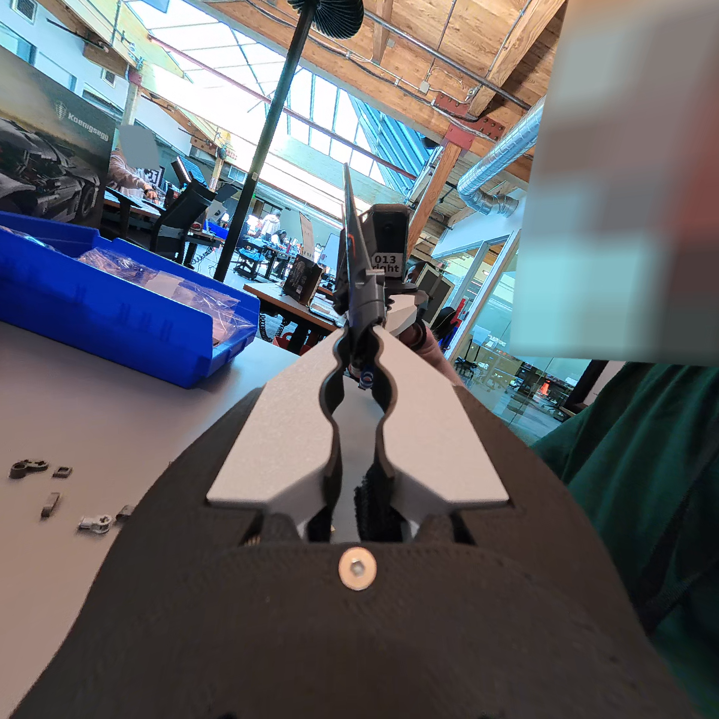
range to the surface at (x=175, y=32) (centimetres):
472.5
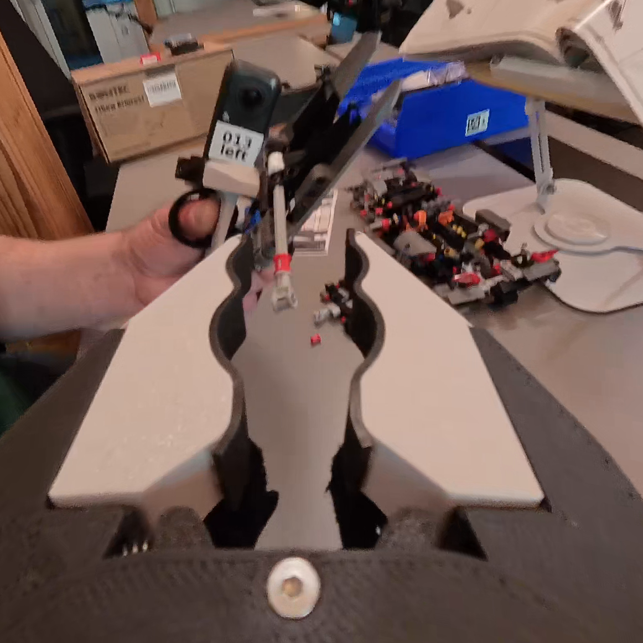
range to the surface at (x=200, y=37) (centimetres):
175.1
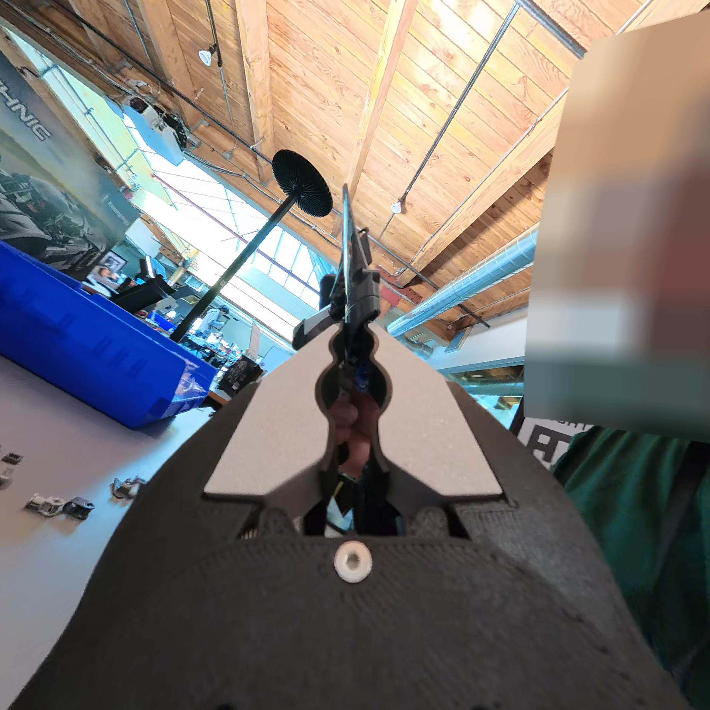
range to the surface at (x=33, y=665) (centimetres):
11.7
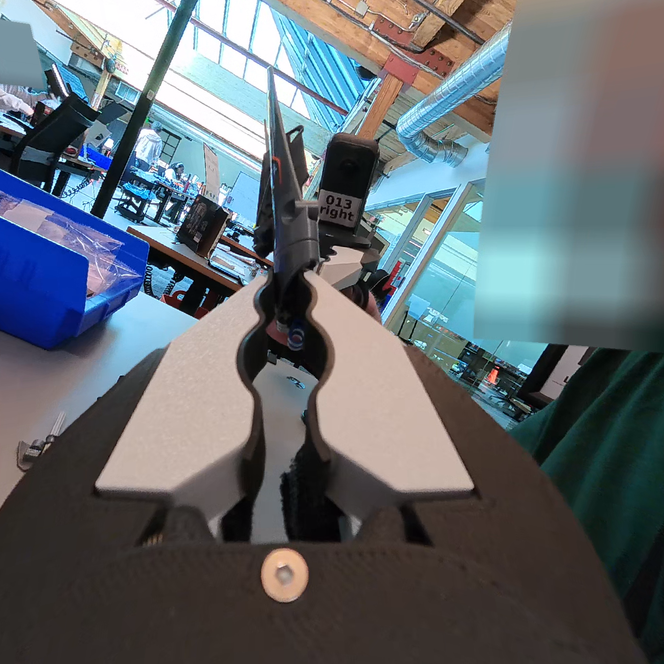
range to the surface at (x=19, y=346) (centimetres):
31.3
